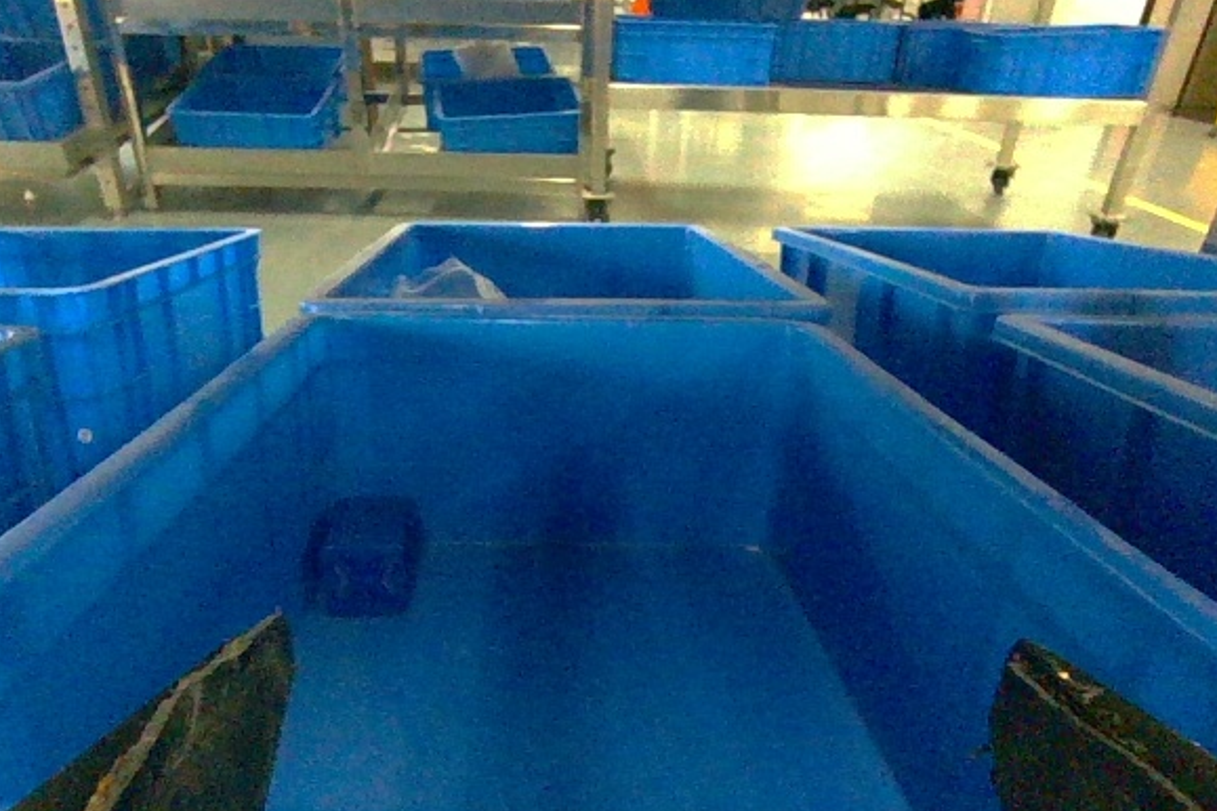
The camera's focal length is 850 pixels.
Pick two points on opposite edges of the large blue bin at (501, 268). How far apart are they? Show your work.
Physical size ≈ 33.9 cm
Endpoints: (348, 265), (779, 274)
Apparent size = √((779 - 348)² + (274 - 265)²) = 431 px
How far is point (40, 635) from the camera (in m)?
0.232
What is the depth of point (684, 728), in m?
0.415
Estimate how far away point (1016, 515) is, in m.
0.282
